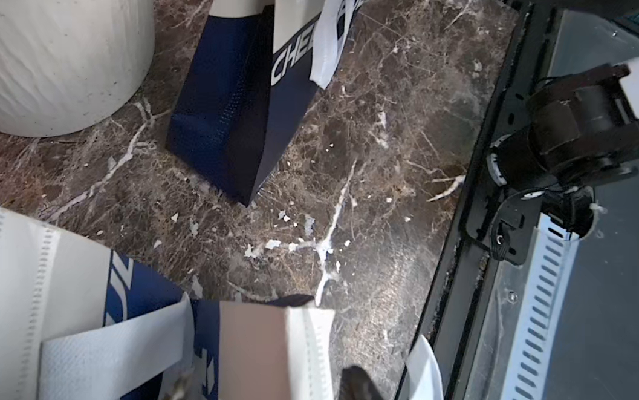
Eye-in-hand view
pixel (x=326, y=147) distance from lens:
45.2 cm
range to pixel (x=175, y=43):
43.8 cm
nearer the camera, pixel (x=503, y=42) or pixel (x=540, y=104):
pixel (x=540, y=104)
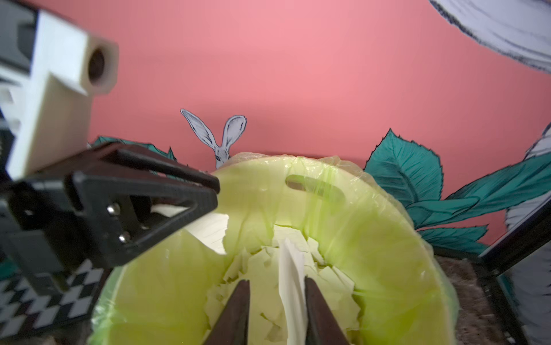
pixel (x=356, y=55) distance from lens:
31.2 cm
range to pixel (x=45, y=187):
10.0 cm
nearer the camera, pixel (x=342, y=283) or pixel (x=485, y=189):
pixel (x=342, y=283)
